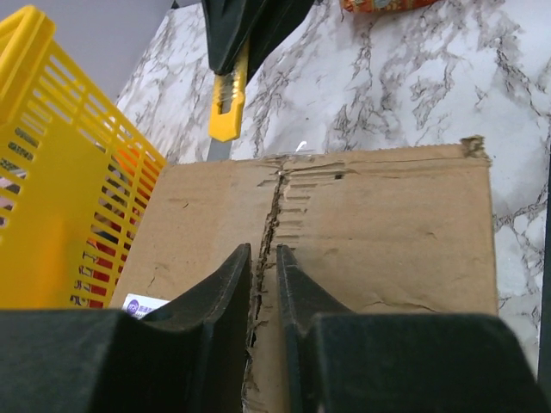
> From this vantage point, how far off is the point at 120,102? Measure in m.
Approx. 0.674 m
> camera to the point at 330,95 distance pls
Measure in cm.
Approx. 43.8 cm
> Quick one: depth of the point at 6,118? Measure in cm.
Approx. 27.4 cm
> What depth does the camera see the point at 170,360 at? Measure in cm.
Approx. 4.7 cm
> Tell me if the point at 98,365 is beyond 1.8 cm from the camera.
Yep
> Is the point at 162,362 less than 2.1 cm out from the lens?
Nope
